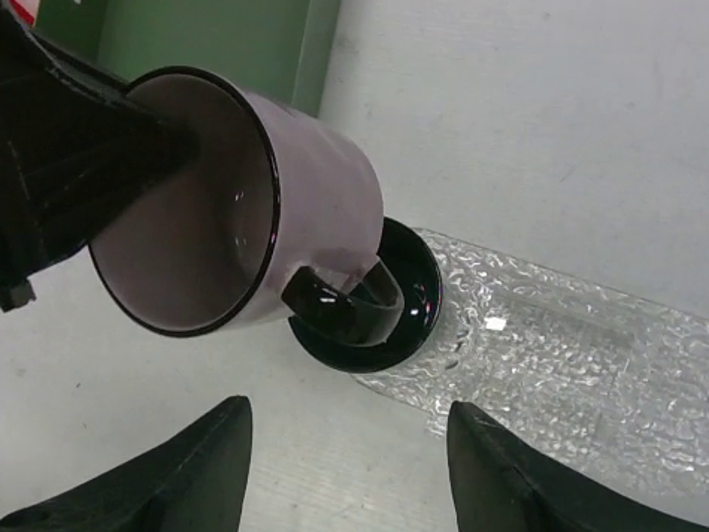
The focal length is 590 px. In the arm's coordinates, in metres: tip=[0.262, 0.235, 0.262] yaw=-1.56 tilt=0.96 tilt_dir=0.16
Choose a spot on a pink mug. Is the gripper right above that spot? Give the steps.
Pink mug: at (206, 272)
Spot straight below the gripper: (430, 393)
Offset right in the picture ~ -0.076 m
Offset up in the picture ~ 0.052 m
Picture right, in the arm's axes = (cos(yaw), sin(yaw)) = (cos(-1.56), sin(-1.56)) = (0.011, -1.000)
Picture up, in the arm's axes = (-sin(yaw), cos(yaw)) = (1.000, 0.011)
Move = offset right * picture right + offset up * picture up = -0.076 * (0.011, -1.000) + 0.052 * (1.000, 0.011) = (0.051, 0.077) m
Target = tip + move = (0.262, 0.235) + (0.051, 0.077) = (0.313, 0.312) m
Length of the move = sqrt(0.051**2 + 0.077**2) = 0.092 m
Lined up (within 0.02 m)? 0.092 >= 0.02, so no
